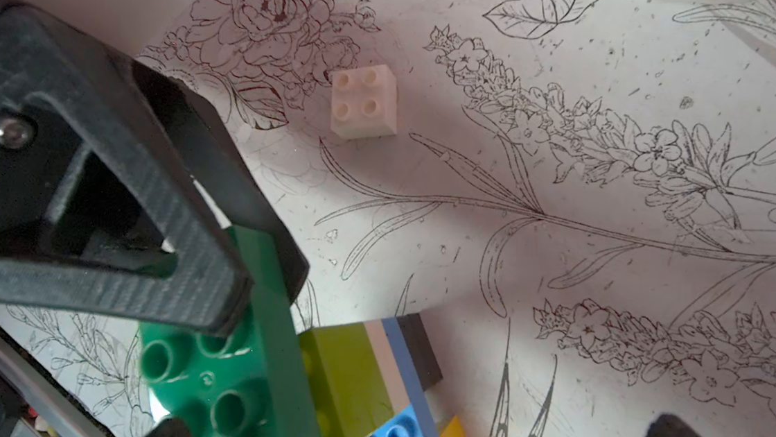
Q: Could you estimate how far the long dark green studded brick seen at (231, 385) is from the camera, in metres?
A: The camera is 0.107 metres from the long dark green studded brick seen at (231, 385).
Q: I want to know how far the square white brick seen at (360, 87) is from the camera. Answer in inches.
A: I'd estimate 10.1 inches.
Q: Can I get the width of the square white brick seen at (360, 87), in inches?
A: It's about 1.4 inches across.
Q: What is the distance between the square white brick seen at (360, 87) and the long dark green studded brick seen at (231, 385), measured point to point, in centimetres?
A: Somewhere around 17.4 centimetres.
